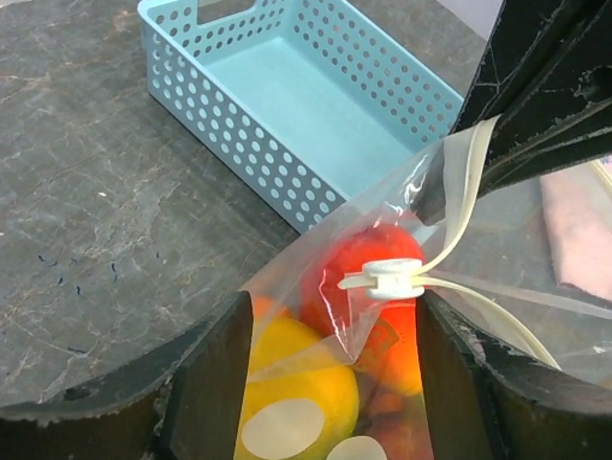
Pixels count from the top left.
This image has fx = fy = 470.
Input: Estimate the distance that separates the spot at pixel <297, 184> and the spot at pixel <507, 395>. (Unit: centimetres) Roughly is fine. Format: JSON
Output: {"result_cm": 31}
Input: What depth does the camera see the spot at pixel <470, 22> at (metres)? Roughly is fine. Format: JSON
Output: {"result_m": 0.77}
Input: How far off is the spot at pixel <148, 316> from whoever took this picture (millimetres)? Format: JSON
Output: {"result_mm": 333}
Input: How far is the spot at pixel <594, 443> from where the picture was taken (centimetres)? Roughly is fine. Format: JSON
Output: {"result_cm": 4}
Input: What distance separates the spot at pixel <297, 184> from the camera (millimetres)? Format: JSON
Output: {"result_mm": 370}
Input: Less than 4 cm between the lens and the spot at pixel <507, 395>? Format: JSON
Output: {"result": false}
